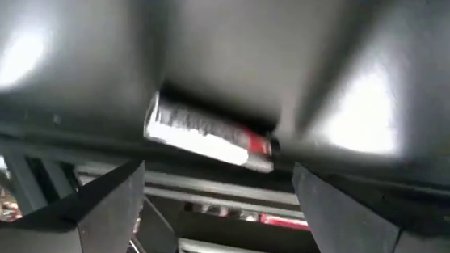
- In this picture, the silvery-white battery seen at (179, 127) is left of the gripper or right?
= left
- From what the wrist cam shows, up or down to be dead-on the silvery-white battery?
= up
